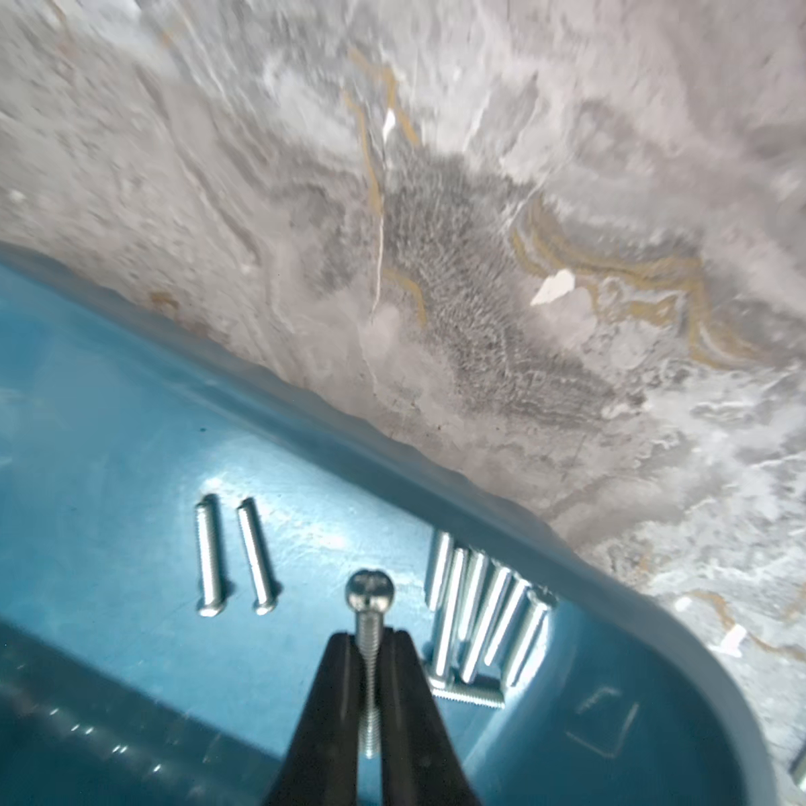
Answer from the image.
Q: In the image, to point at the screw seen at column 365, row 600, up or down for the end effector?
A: Up.
